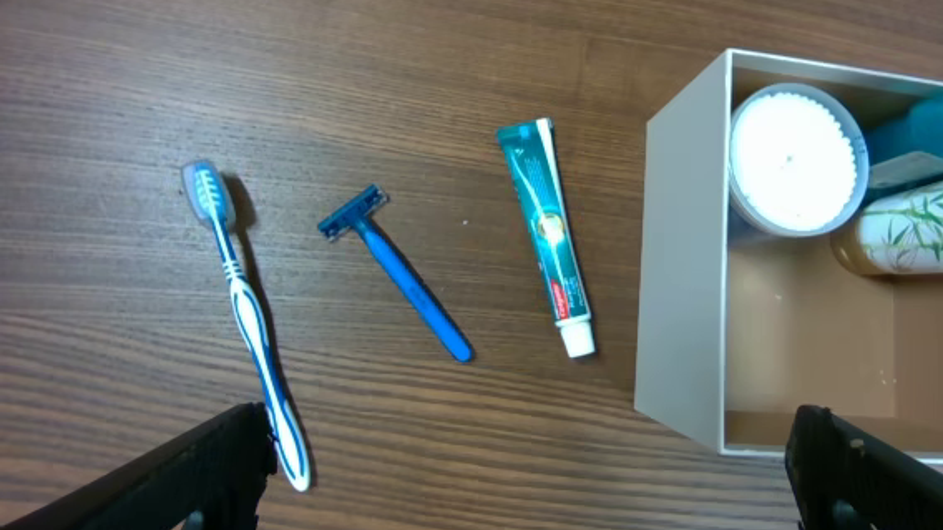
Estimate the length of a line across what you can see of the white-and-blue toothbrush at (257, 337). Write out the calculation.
Actual span: about 18.5 cm
Endpoints: (196, 161), (309, 486)
Span in the image = sqrt((309 - 196)^2 + (486 - 161)^2) = 344 px
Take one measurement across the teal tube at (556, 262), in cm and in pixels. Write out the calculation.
Actual span: about 14.3 cm
Endpoints: (522, 123), (580, 355)
Span in the image = sqrt((580 - 522)^2 + (355 - 123)^2) = 239 px
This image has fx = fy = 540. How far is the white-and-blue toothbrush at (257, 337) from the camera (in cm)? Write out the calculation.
Depth = focal length * actual span / span in the image = 540 * 18.5 / 344 = 29.0 cm
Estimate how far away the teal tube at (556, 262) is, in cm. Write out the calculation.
Depth = focal length * actual span / span in the image = 540 * 14.3 / 239 = 32.3 cm
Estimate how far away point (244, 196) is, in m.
0.308
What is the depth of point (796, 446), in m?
0.093
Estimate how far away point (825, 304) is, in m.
0.356
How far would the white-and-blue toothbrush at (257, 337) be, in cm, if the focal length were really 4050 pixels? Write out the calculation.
Depth = focal length * actual span / span in the image = 4050 * 18.5 / 344 = 217.8 cm
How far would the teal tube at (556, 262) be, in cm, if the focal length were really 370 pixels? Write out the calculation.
Depth = focal length * actual span / span in the image = 370 * 14.3 / 239 = 22.1 cm
